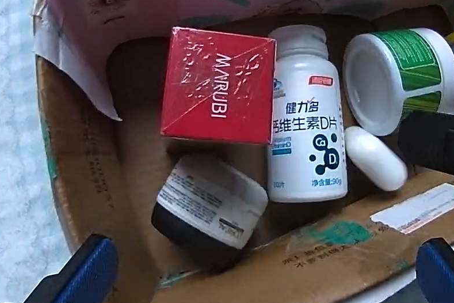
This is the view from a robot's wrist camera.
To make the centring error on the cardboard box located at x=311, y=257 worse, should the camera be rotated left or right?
left

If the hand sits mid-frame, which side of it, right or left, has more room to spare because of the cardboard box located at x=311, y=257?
left

